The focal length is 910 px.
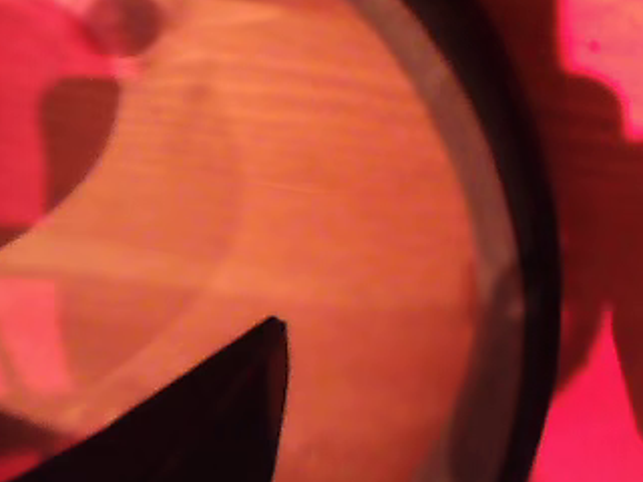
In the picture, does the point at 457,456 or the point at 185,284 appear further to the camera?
the point at 185,284

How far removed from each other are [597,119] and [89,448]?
90 millimetres

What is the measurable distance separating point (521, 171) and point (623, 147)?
2.9 centimetres

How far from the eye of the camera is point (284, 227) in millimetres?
163

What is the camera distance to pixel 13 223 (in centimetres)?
17.5

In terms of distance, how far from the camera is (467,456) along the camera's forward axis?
144 millimetres

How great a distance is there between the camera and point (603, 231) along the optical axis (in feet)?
0.492

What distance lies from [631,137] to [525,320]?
1.49 inches

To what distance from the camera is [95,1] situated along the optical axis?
0.157 m

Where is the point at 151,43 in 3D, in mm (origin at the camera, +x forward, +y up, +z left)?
(157, 34, 28)

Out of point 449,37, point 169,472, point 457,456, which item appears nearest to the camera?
point 169,472

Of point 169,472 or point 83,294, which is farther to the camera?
point 83,294

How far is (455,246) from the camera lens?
0.157 m

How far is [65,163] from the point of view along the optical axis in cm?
16.8

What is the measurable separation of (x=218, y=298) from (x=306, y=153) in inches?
1.28

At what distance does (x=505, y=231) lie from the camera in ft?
0.414

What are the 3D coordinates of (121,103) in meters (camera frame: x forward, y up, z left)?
(0.162, 0.024, 0.034)

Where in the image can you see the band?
[461,173]
